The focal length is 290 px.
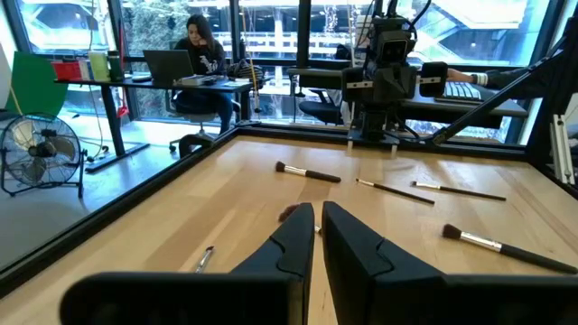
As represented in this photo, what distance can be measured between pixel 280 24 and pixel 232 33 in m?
0.555

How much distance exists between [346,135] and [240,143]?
28.4 cm

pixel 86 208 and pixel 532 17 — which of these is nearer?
pixel 86 208

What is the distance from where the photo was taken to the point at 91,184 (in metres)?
2.644

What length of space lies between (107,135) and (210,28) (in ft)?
5.896

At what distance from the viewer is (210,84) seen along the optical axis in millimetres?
2365

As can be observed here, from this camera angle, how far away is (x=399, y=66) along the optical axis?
54.4 cm

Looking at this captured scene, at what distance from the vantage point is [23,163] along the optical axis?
2.534m

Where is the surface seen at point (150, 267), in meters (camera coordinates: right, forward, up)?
(-0.163, 0.336, -0.118)

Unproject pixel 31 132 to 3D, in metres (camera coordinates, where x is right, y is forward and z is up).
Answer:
(-2.262, 2.512, 0.288)

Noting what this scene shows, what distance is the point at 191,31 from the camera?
3184mm

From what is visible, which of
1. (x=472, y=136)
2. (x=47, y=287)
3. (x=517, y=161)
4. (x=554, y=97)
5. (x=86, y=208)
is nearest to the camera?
(x=47, y=287)

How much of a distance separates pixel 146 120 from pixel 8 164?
1843 millimetres

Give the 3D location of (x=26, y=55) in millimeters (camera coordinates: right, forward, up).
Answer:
(-3076, 3363, 1276)

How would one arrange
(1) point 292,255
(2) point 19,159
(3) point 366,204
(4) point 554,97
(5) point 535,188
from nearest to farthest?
(1) point 292,255, (3) point 366,204, (5) point 535,188, (4) point 554,97, (2) point 19,159

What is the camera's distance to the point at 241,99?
2.589 metres

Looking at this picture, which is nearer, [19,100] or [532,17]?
[532,17]

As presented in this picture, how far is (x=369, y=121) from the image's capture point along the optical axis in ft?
2.377

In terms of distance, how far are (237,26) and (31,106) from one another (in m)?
2.608

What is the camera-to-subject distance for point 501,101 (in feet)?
2.038

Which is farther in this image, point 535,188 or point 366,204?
point 535,188

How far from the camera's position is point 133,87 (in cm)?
245.8

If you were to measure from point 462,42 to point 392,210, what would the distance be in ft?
10.117
